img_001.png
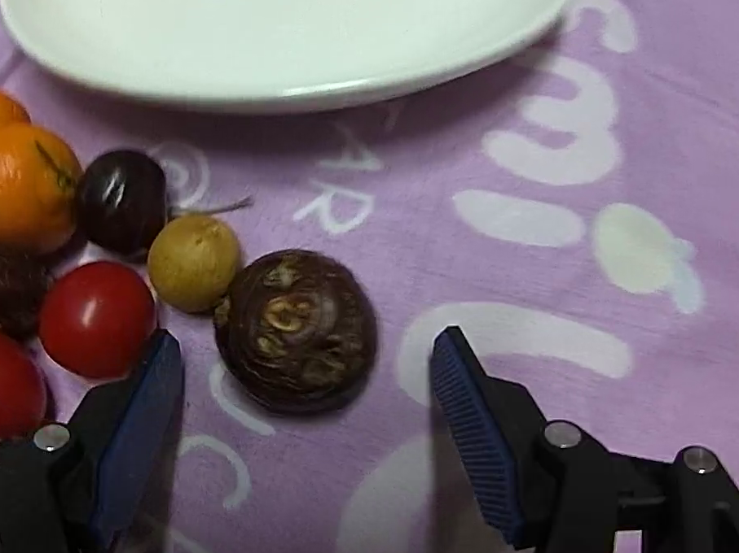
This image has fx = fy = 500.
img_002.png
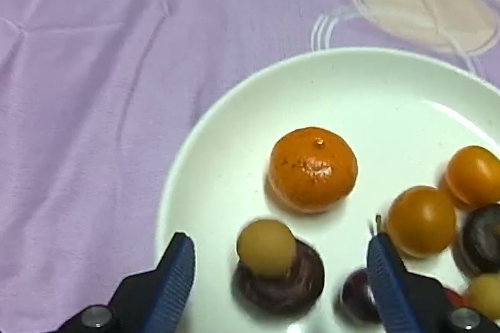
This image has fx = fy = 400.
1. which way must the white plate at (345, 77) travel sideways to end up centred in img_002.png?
left
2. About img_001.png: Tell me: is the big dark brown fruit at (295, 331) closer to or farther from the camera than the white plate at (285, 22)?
closer
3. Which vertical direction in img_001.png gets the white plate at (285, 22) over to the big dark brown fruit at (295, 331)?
down
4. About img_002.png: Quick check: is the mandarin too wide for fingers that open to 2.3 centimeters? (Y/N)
Y.
